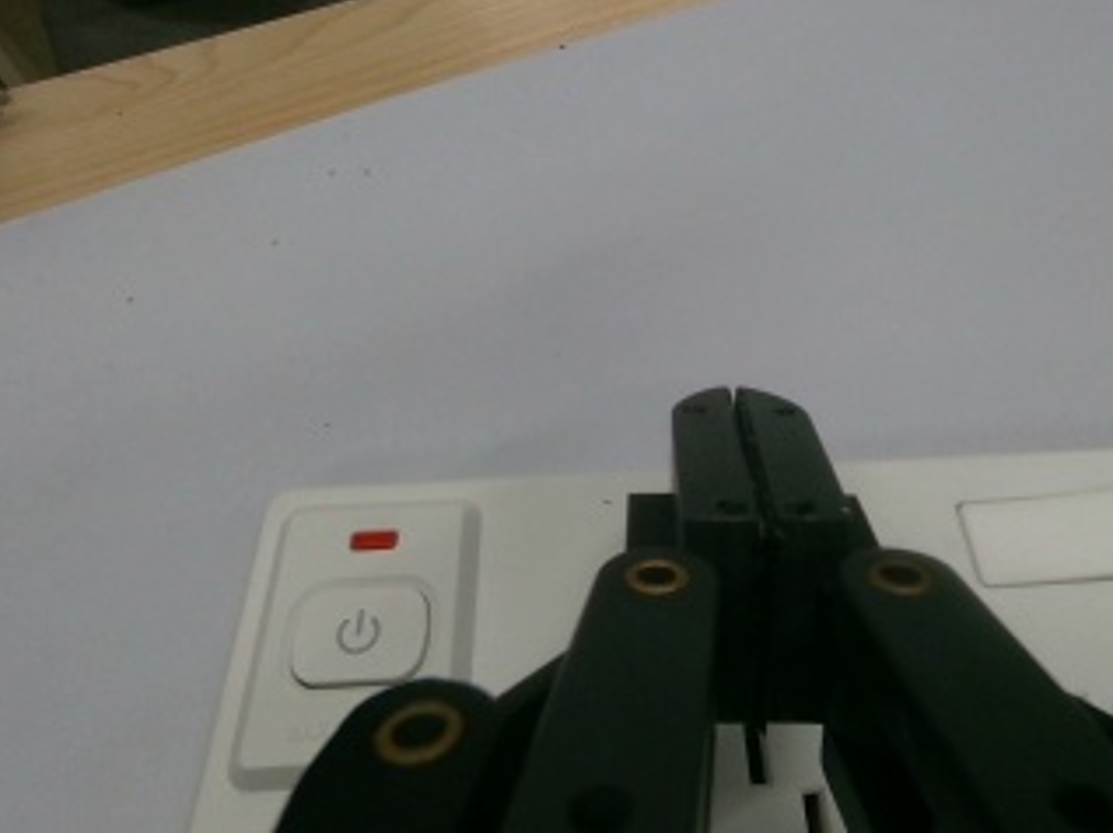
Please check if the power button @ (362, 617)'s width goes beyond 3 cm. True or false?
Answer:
False
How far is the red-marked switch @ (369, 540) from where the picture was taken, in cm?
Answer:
10.9 cm
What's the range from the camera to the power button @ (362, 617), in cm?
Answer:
10.3 cm
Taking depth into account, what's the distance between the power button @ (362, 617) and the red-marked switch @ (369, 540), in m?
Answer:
0.011 m
